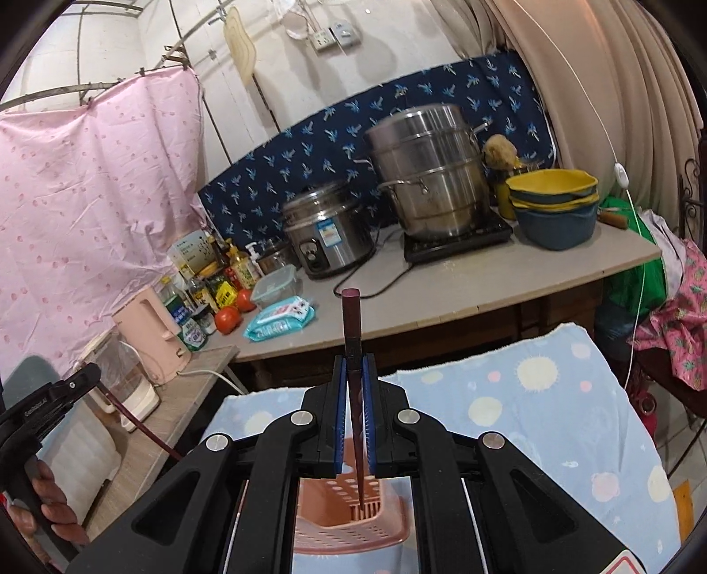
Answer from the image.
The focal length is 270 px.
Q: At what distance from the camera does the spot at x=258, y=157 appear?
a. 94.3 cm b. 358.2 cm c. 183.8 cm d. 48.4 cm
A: a
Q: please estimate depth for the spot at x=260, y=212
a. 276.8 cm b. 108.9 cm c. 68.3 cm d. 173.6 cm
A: b
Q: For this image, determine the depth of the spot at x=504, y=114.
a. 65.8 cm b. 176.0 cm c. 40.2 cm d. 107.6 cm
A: a
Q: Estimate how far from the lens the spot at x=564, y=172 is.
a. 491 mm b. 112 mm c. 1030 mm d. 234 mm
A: a
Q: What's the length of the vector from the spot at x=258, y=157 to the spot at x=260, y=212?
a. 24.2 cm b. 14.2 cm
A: a
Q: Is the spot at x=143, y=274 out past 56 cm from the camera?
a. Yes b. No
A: a
